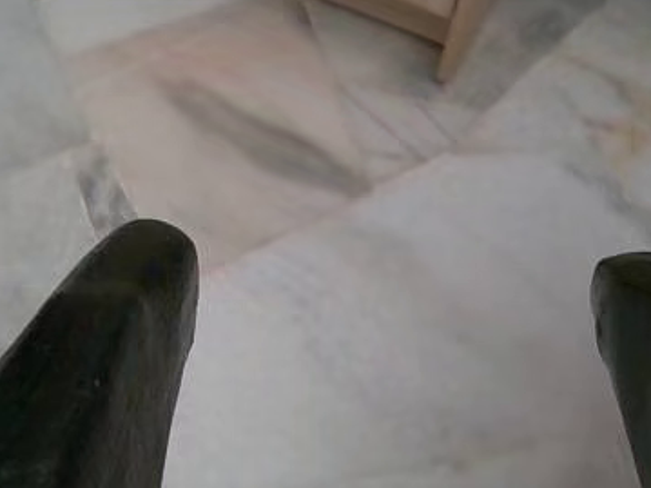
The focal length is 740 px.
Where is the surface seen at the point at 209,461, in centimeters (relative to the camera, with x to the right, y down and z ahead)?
(-9.4, 17.5, 59.9)

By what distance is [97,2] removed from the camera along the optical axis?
860mm

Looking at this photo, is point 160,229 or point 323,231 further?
point 323,231

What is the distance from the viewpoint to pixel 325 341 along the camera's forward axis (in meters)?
0.664

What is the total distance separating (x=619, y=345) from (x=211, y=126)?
719mm

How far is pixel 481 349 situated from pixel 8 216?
0.462 meters

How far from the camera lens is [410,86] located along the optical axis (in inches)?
33.04

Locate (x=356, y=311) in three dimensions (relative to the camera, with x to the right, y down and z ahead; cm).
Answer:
(2.8, 6.2, 68.4)

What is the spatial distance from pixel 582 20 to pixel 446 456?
60.0 cm

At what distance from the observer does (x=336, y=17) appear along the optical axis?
2.903 feet

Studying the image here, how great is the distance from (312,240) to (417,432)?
0.688 ft

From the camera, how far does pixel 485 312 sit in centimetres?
69.5

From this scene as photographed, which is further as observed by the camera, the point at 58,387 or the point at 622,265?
the point at 622,265

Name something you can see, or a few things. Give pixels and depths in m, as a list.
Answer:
- marble floor (359, 336): 0.671 m

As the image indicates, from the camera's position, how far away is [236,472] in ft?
1.957

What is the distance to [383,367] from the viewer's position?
65.6cm

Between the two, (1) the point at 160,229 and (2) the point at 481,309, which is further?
(2) the point at 481,309

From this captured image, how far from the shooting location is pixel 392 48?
0.867 m
